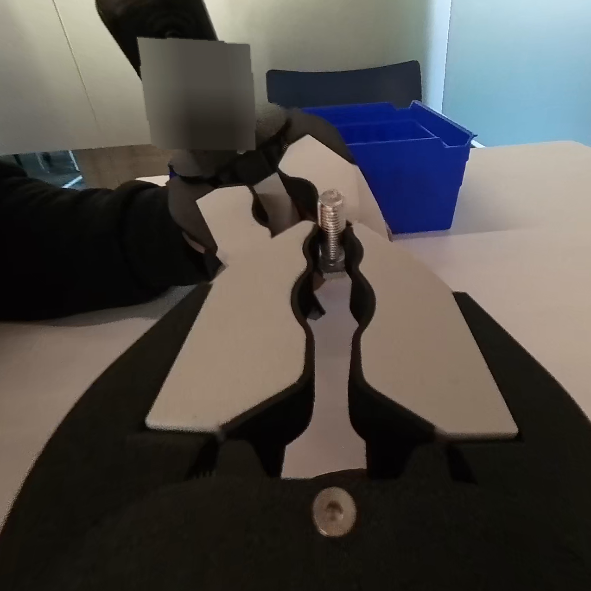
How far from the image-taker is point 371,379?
0.07 meters

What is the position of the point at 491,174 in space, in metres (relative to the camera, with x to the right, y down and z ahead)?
(0.282, -0.175, 0.487)

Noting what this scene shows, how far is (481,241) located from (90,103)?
1.36 m

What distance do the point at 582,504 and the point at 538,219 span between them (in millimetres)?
406

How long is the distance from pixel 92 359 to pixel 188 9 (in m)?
0.23

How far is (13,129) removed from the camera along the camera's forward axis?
4.174ft

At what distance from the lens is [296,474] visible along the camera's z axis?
0.649 ft

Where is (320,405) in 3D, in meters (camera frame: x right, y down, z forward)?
(0.017, 0.061, 0.227)

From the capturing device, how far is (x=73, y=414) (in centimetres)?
7.1

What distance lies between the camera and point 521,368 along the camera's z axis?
2.78 inches

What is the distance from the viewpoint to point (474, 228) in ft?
1.22

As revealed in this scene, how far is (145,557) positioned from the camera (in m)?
0.05

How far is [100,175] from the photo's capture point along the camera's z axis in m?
1.42

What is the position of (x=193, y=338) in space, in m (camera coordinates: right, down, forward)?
(-0.020, 0.008, 0.082)

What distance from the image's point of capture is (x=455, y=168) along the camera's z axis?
325mm

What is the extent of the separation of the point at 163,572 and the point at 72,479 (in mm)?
23
